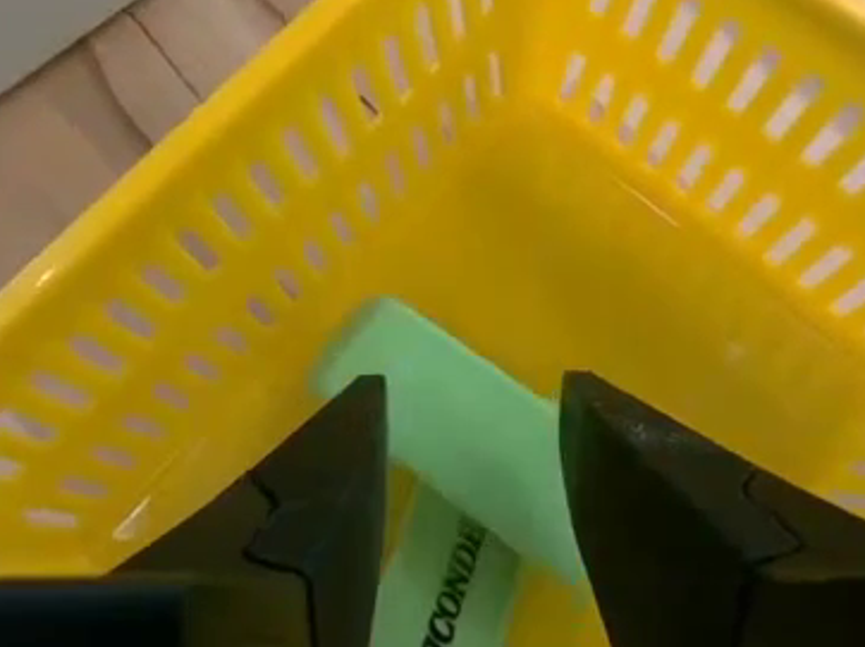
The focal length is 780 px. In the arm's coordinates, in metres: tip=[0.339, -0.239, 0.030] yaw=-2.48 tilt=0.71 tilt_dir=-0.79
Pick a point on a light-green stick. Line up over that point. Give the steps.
Light-green stick: pixel (443, 485)
Where the gripper would land: (491, 425)
Offset right in the image: about -0.008 m
Offset up in the image: about -0.009 m
Image right, in the arm's axes = (cos(yaw), sin(yaw)) = (cos(-2.48), sin(-2.48)) = (-0.789, -0.614)
Image up, in the arm's axes = (-sin(yaw), cos(yaw)) = (0.614, -0.789)
Move = offset right * image right + offset up * image up = -0.008 * (-0.789, -0.614) + (-0.009) * (0.614, -0.789) = (0.001, 0.012) m
New position = tip + move = (0.339, -0.239) + (0.001, 0.012) = (0.340, -0.227) m
Distance to move = sqrt(0.001^2 + 0.012^2) = 0.012 m
Lined up before the move (within 0.02 m)? 0.012 < 0.02, so yes
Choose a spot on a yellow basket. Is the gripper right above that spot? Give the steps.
Yellow basket: pixel (777, 218)
Where the gripper would land: (491, 425)
Offset right in the image: about 0.049 m
Offset up in the image: about 0.035 m
Image right, in the arm's axes = (cos(yaw), sin(yaw)) = (cos(-2.48), sin(-2.48)) = (-0.789, -0.614)
Image up, in the arm's axes = (-sin(yaw), cos(yaw)) = (0.614, -0.789)
Move = offset right * image right + offset up * image up = 0.049 * (-0.789, -0.614) + 0.035 * (0.614, -0.789) = (-0.017, -0.058) m
New position = tip + move = (0.339, -0.239) + (-0.017, -0.058) = (0.322, -0.297) m
Distance to move = sqrt((-0.017)^2 + (-0.058)^2) = 0.060 m
Lined up (within 0.02 m)? 0.060 >= 0.02, so no
